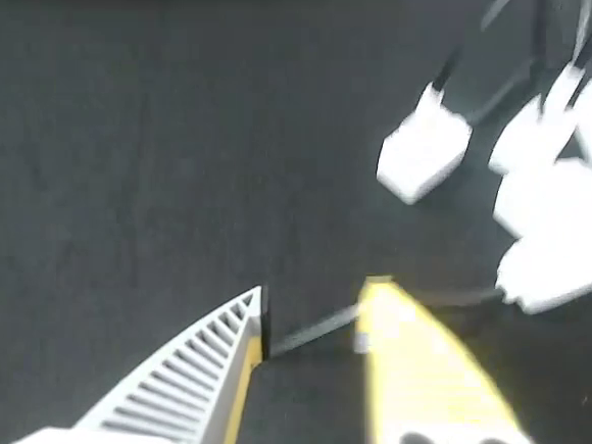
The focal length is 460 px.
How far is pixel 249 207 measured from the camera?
26.5 cm

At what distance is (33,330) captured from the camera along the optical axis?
0.22 meters

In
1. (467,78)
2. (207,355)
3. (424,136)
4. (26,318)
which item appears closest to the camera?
(207,355)

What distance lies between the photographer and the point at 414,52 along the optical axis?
34.1cm

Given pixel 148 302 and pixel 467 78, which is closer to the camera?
pixel 148 302

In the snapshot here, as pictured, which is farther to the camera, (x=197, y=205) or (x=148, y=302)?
(x=197, y=205)

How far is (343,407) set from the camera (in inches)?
8.19

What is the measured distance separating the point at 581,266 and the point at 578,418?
0.07 meters

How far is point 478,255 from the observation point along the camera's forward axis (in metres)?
0.25

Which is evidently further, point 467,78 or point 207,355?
point 467,78

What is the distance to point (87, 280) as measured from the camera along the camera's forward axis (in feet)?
0.78

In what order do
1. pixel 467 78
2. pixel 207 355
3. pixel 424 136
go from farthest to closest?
pixel 467 78, pixel 424 136, pixel 207 355

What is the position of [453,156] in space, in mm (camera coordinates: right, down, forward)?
(90, -37, 267)

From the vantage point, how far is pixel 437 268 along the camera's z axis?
24.6 centimetres

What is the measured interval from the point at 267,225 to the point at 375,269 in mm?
63

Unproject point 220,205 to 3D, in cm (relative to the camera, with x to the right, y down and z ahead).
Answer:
(-4.3, -0.9, 26.5)

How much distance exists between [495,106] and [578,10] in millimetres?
147

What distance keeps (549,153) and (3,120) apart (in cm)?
33.3

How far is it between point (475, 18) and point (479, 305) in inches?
9.57

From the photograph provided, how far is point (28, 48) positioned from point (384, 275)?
0.979 feet

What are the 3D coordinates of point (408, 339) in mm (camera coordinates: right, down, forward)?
(26, 27, 107)

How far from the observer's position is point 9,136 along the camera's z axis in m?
0.29

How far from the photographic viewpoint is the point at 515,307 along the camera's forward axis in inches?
9.28
